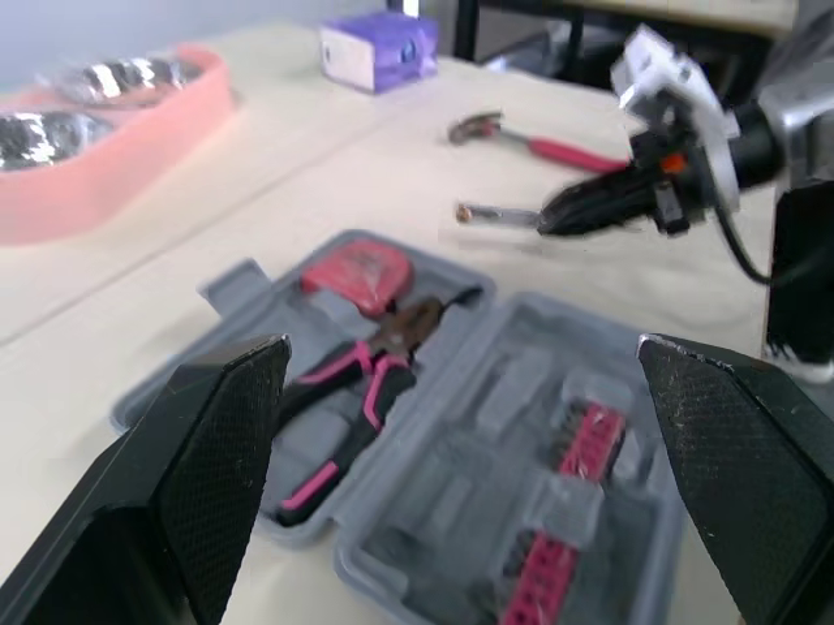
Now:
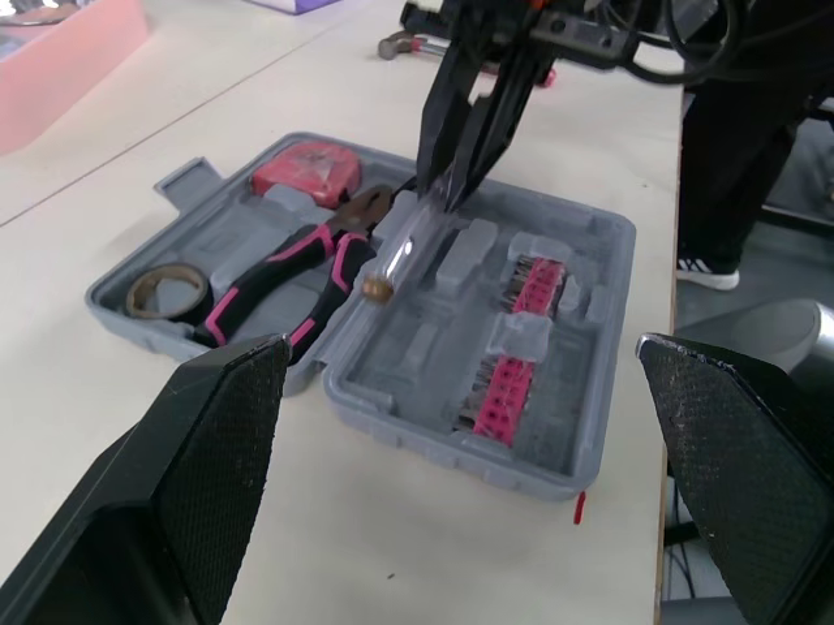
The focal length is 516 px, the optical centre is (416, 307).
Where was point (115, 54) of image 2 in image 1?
[196, 133]
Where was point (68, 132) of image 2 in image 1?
[139, 212]
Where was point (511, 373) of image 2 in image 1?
[549, 559]
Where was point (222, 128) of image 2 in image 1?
[282, 215]
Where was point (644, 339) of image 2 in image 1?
on the gripper
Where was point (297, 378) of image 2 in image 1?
[307, 539]
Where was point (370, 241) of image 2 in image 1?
[411, 366]
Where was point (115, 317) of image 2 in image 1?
hidden
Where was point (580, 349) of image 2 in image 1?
[635, 529]
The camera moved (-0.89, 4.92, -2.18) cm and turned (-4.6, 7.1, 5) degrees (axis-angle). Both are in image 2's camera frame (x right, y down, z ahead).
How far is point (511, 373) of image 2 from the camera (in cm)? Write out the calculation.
Match in image 1: (549, 559)
Lens distortion: small
Corrected for the turn = (549, 559) rotated by (4.6, -7.1, -5) degrees = (498, 495)
Shift in y = 495 - 373 = 122 px
Pixels from centre = 495 - 307 = 188 px
Depth = (focal length · move down - pixels from centre · move ahead) / shift = (516 · 4.92 - 188 · (-2.18)) / 122 = (2538.72 - (-409.84)) / 122 = 2948.56 / 122 = 24.2 cm
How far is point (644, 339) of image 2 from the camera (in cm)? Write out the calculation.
Match in image 1: it moves with the camera, so can't triangulate
Estimated depth ≈ 10.5 cm
